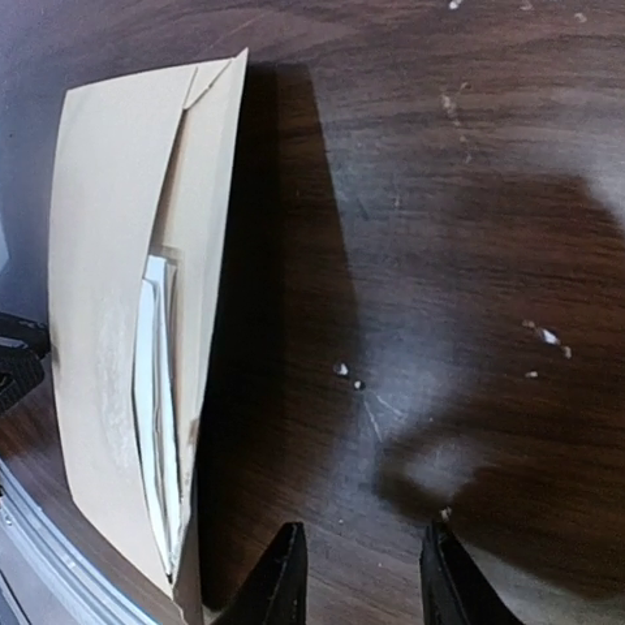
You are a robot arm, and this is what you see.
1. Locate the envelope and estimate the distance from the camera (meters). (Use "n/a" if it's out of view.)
(103, 259), 0.142 metres
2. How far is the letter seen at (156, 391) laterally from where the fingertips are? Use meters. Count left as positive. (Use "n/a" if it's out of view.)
0.068
